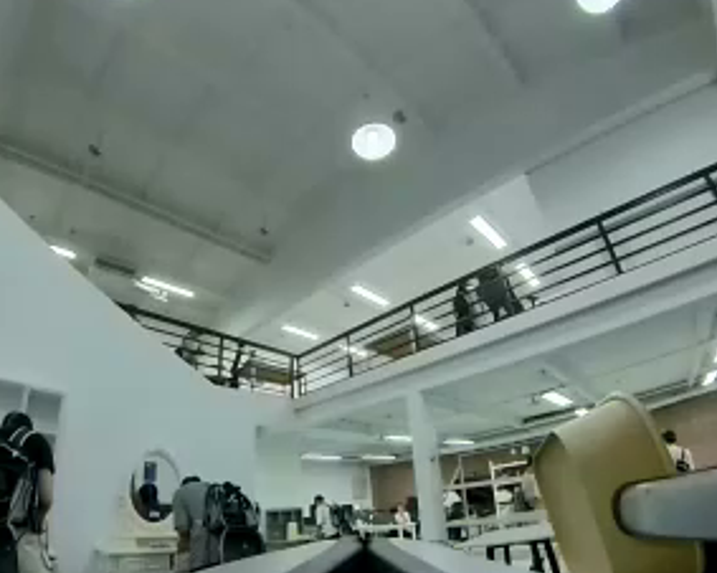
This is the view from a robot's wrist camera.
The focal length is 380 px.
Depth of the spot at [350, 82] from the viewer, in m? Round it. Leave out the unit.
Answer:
4.84
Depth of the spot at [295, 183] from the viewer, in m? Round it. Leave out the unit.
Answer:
6.11
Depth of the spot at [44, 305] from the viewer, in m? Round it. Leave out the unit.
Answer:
2.53
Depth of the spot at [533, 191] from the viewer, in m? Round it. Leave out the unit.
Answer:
4.54
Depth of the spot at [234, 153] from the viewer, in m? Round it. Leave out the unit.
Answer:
5.53
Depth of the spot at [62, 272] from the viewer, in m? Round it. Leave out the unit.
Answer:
2.77
